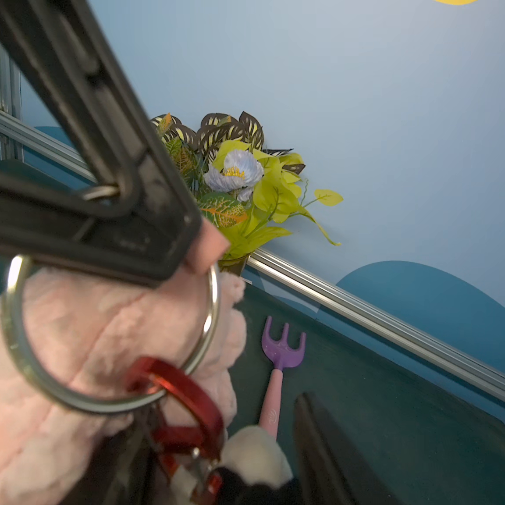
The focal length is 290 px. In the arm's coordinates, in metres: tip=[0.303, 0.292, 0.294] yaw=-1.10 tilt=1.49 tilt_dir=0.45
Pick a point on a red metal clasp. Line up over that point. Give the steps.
Red metal clasp: at (187, 448)
Going straight down, the gripper lands at: (220, 415)
Offset right in the picture ≈ -0.011 m
Offset up in the picture ≈ -0.016 m
Picture right, in the arm's axes = (cos(yaw), sin(yaw)) = (cos(-1.10), sin(-1.10)) = (0.454, -0.891)
Picture up, in the arm's axes = (-sin(yaw), cos(yaw)) = (0.891, 0.454)
Move = offset right · picture right + offset up · picture up = -0.011 · (0.454, -0.891) + (-0.016) · (0.891, 0.454) = (-0.019, 0.003) m
Goal = tip + move = (0.303, 0.292) + (-0.019, 0.003) = (0.284, 0.295) m
Distance to move = √((-0.019)² + 0.003²) = 0.019 m
Lined up to begin with (within 0.02 m)? 0.019 < 0.02, so yes
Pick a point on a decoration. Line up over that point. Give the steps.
Decoration: at (249, 189)
Going straight down, the gripper lands at: (220, 415)
Offset right in the picture ≈ 0.041 m
Offset up in the picture ≈ 0.279 m
Picture right, in the arm's axes = (cos(yaw), sin(yaw)) = (cos(-1.10), sin(-1.10)) = (0.454, -0.891)
Picture up, in the arm's axes = (-sin(yaw), cos(yaw)) = (0.891, 0.454)
Move = offset right · picture right + offset up · picture up = 0.041 · (0.454, -0.891) + 0.279 · (0.891, 0.454) = (0.267, 0.090) m
Goal = tip + move = (0.303, 0.292) + (0.267, 0.090) = (0.570, 0.382) m
Distance to move = √(0.267² + 0.090²) = 0.282 m
Lined up to begin with (within 0.02 m)? 0.282 ≥ 0.02, so no
